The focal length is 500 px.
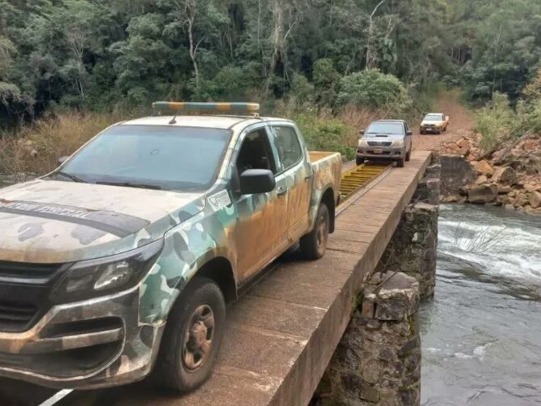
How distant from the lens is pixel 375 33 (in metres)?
41.6

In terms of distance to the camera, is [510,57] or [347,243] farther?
[510,57]

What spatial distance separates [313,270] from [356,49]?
127 ft

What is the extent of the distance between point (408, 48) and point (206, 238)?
48.5 m

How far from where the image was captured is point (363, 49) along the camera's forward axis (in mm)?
41709

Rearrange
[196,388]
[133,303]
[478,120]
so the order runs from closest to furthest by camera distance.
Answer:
[133,303]
[196,388]
[478,120]

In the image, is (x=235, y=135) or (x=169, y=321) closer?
(x=169, y=321)

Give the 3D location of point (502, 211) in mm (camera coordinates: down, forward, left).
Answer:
(413, 23666, -10822)

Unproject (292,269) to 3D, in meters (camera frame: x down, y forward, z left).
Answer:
(0.80, 5.97, -0.26)

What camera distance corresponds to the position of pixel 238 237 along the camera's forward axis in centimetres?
377

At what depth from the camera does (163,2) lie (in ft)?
128

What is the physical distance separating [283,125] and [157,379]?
10.7ft

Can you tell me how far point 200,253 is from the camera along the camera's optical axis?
3.12 meters

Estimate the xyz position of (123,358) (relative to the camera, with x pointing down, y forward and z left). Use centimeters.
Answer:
(83, 262, 78)

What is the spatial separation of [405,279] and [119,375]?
4.21 meters

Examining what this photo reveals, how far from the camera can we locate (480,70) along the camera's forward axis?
182ft

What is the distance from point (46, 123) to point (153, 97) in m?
22.1

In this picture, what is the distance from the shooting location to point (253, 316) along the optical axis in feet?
15.1

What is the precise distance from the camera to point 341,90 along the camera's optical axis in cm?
3624

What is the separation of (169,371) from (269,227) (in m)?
1.80

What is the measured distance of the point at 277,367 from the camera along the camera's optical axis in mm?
3688

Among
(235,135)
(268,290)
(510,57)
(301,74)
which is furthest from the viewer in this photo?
(510,57)

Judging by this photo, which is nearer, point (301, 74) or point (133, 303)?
point (133, 303)
